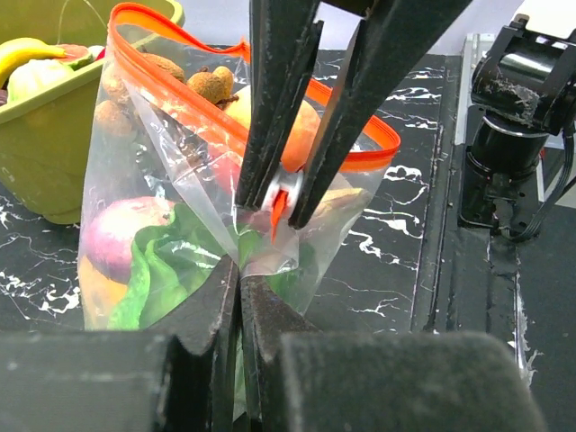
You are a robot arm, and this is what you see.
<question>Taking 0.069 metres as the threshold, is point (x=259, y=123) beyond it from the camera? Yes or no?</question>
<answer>yes</answer>
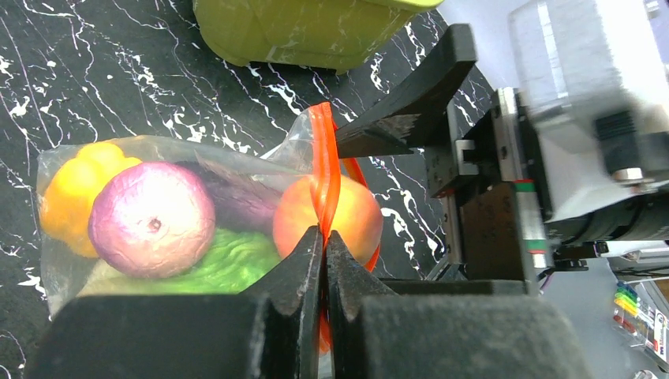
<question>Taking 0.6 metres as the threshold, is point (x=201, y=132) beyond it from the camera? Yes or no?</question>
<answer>no</answer>
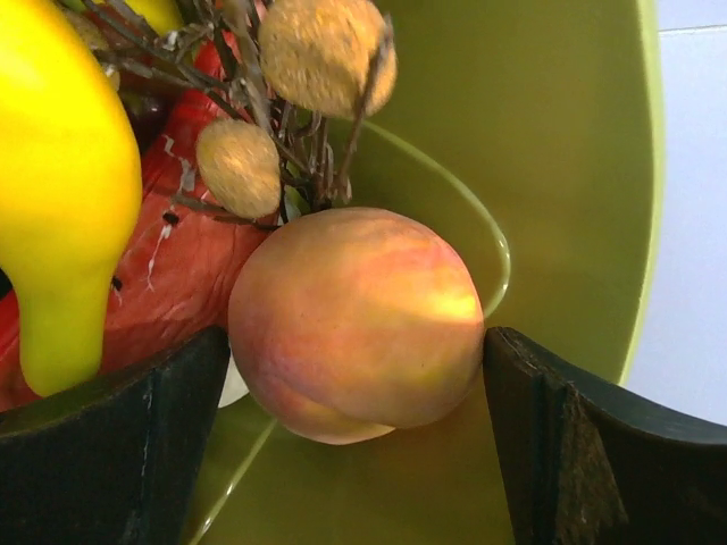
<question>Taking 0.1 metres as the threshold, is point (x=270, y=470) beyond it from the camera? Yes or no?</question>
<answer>yes</answer>
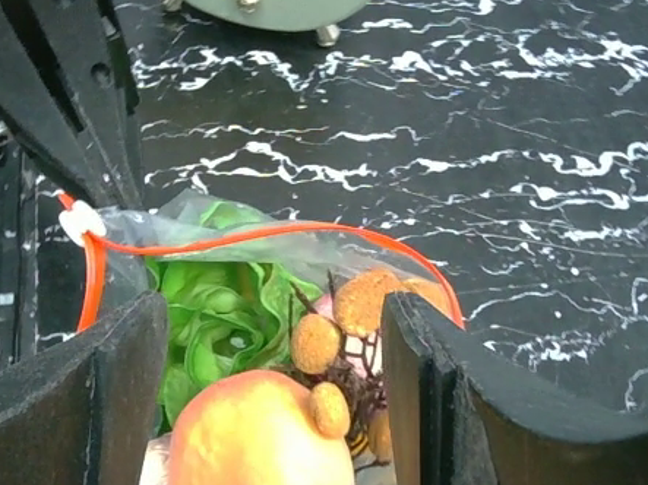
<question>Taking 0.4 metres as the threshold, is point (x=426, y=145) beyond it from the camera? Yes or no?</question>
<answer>yes</answer>
